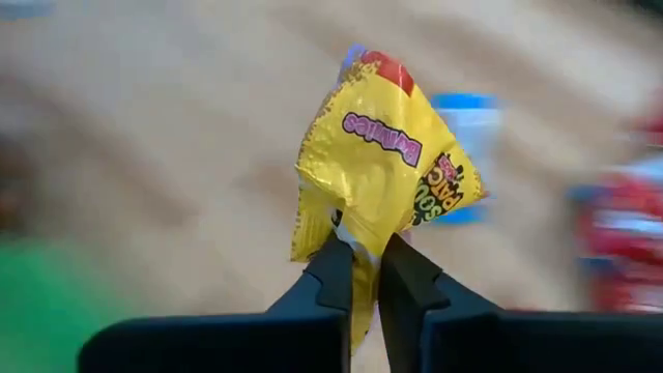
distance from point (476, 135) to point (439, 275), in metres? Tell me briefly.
In the real scene, point (476, 135) and point (439, 275) are separated by 0.201m, point to point.
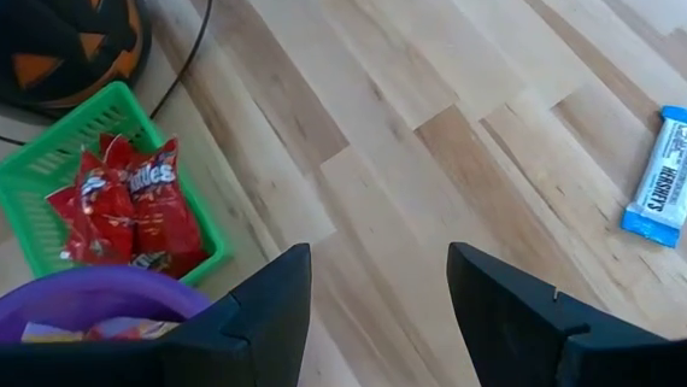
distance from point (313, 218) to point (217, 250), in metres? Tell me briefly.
In the real scene, point (313, 218) and point (217, 250) are separated by 0.076m, point to point.
